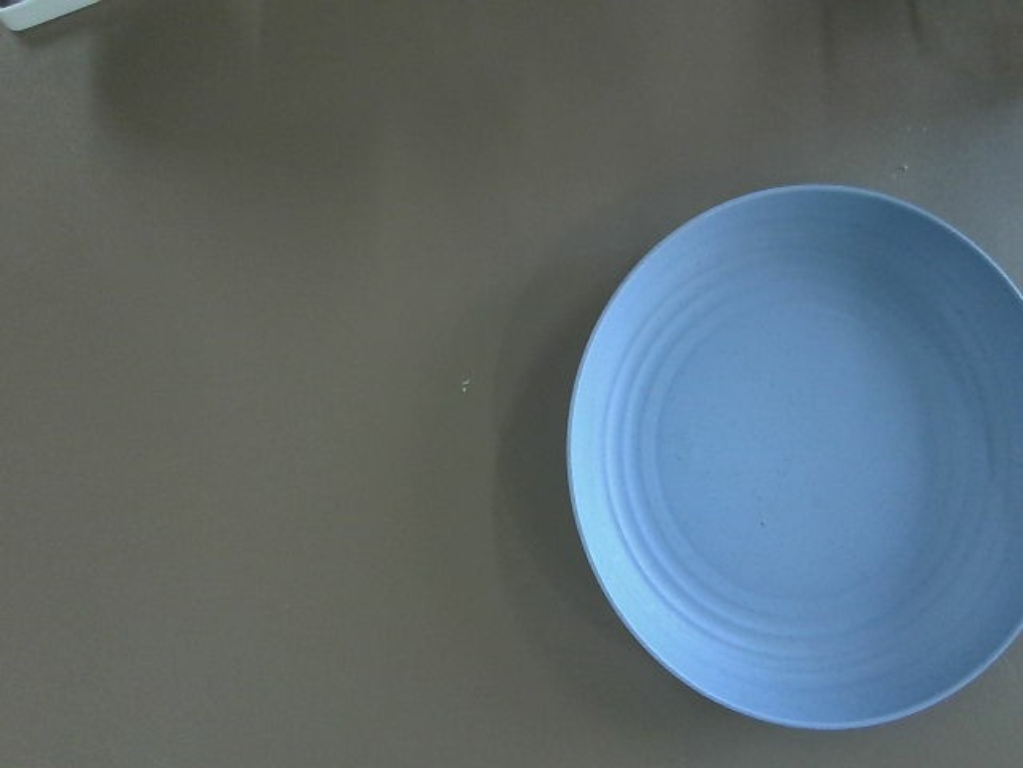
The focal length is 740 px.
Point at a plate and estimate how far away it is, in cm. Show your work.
Position in the image: (796, 415)
Edge pixels: (795, 188), (795, 725)
Apparent size = 725 - 188 = 537 px
Physical size: about 22.3 cm
Depth = focal length * physical size / apparent size = 740 * 22.3 / 537 = 30.7 cm
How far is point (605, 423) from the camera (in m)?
0.314
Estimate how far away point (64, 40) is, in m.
0.308
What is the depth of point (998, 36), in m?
0.363
